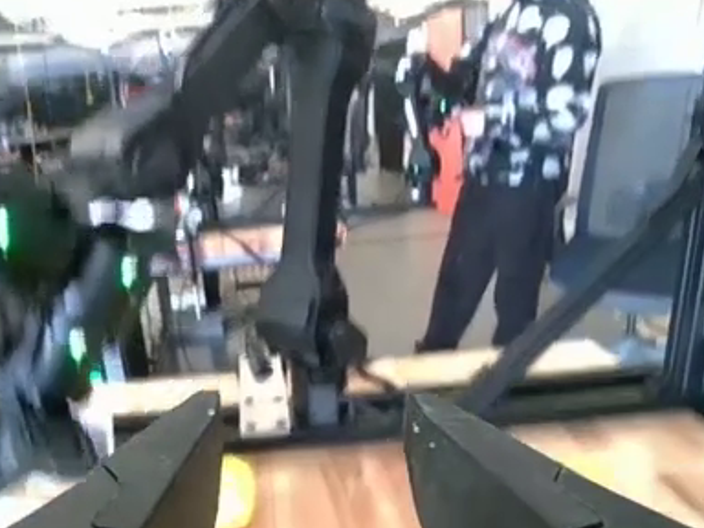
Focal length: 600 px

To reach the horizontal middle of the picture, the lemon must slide right.
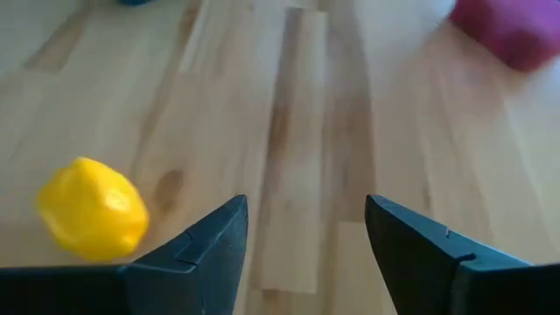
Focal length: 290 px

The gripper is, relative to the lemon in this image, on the right.
